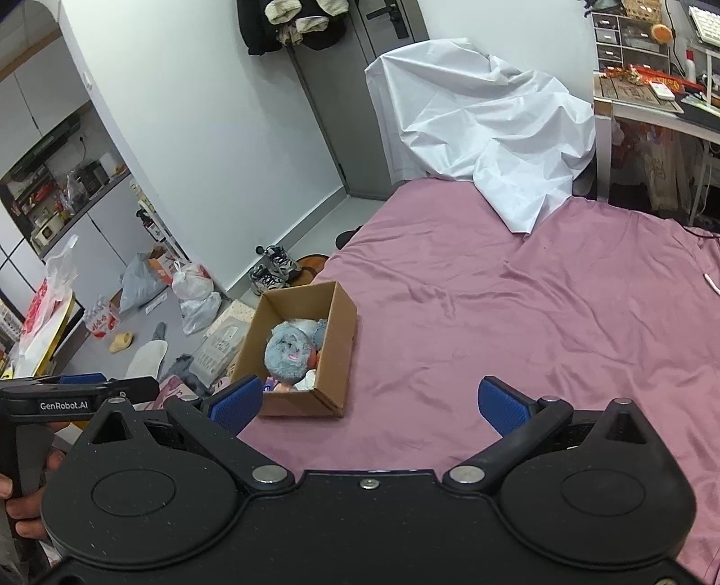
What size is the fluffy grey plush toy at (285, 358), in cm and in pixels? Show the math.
Real span ≈ 8.2 cm
Endpoints: (278, 380), (297, 328)
Span in pixels = √((297 − 278)² + (380 − 328)²) = 55 px
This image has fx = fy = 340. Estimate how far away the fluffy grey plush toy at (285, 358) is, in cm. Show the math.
Distance = focal length × real span / span in pixels = 340 × 8.2 / 55 = 50.7 cm
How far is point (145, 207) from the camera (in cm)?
131.5
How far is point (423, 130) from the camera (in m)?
0.774
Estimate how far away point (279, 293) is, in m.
0.559
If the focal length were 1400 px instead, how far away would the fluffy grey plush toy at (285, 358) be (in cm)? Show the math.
Distance = focal length × real span / span in pixels = 1400 × 8.2 / 55 = 208.7 cm
